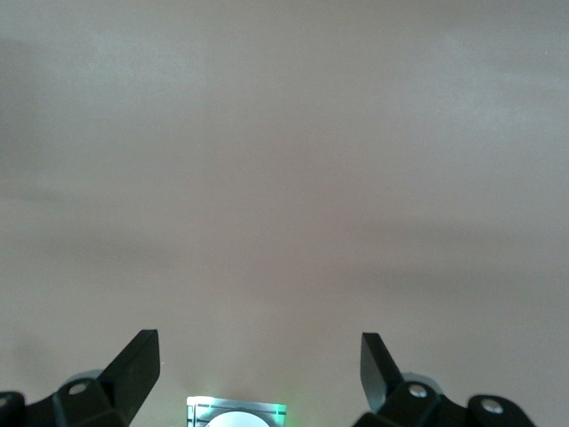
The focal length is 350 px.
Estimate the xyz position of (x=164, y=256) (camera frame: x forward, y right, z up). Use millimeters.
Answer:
(602, -215, -73)

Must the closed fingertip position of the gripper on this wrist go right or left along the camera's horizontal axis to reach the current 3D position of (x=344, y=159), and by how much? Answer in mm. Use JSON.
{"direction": "right", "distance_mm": 104}

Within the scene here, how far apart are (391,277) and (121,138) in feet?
1.680

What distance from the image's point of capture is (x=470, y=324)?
24.36 inches

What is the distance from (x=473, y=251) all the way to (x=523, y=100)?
252mm

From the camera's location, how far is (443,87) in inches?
20.78

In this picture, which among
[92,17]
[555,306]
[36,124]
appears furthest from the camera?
[555,306]

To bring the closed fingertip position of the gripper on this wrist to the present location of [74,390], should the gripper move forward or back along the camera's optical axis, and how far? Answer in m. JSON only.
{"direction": "back", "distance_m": 0.061}

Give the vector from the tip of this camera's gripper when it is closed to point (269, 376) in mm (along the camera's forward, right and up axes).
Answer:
(489, -22, -249)

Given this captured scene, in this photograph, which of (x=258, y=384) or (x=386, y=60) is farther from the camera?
(x=258, y=384)

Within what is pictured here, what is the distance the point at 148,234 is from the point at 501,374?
69.6cm

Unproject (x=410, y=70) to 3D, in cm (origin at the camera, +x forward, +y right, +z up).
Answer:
(52.3, 18.9, 22.1)

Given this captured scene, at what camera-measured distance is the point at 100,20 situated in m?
0.517

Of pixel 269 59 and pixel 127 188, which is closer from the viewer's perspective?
pixel 269 59

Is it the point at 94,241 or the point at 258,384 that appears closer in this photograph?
the point at 94,241

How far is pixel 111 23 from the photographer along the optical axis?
0.517 metres

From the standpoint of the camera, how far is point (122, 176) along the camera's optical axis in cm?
57.1

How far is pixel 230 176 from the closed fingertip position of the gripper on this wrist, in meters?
0.429

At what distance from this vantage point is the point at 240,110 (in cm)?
54.3

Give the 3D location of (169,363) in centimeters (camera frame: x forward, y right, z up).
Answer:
(65.0, -22.3, -28.2)

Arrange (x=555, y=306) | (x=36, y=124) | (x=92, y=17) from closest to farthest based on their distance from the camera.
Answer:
(x=92, y=17), (x=36, y=124), (x=555, y=306)

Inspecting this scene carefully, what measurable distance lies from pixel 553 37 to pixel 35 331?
1003 mm

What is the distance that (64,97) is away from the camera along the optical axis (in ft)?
1.785

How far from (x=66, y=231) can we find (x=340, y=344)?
0.529 meters

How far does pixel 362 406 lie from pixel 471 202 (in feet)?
1.431

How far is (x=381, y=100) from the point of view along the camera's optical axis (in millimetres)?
535

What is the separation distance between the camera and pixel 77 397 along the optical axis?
0.101 m
